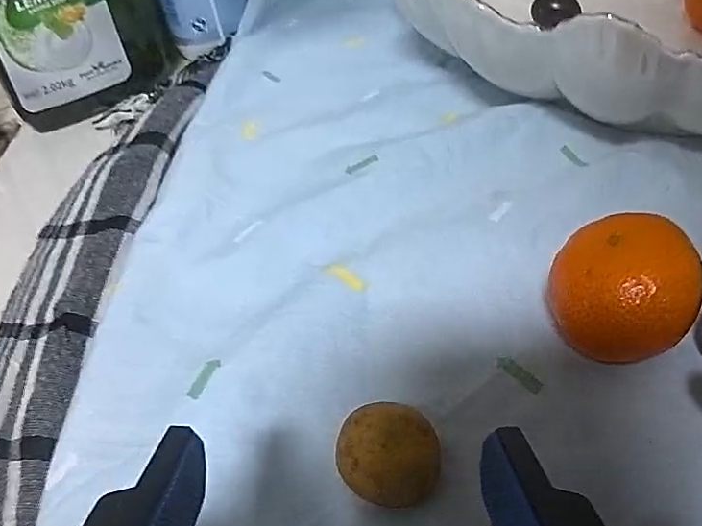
**hey, quick one: if someone slid the checked cloth @ x=60, y=258 over to the small brown fruit @ x=385, y=468, would it be getting closer to the camera or farther from it?**
Closer.

**Does the small brown fruit @ x=385, y=468 come in wider than 1.2 cm?**
Yes.

**Judging by the image, which way, down or up, should the light blue cloth @ x=349, y=172 go to reach the checked cloth @ x=60, y=258?**
Down.

**one word, left or right: which side of the light blue cloth @ x=349, y=172 is the checked cloth @ x=60, y=258 on in the picture?**
Left.

**With the checked cloth @ x=60, y=258 as the goal, is the required motion of the small brown fruit @ x=385, y=468 to the left or to the right in the image?**
Left.

**On screen, is the small brown fruit @ x=385, y=468 positioned down or up compared with the light blue cloth @ x=349, y=172?**
Down.

**Is the small brown fruit @ x=385, y=468 positioned nearer to the camera than the light blue cloth @ x=349, y=172, or farther away from it? Answer with closer or farther.**
Closer.

